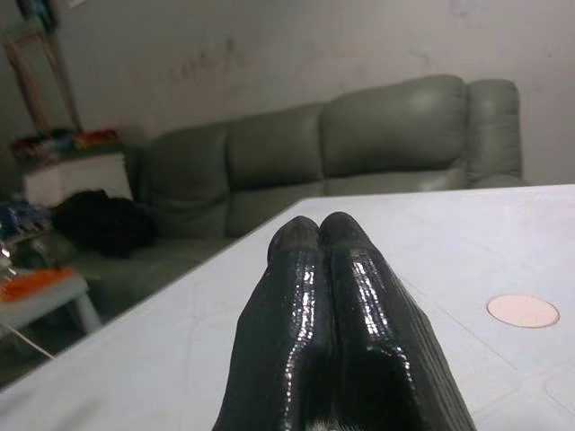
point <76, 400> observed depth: 281 mm
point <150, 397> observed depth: 270 mm
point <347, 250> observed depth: 72 mm
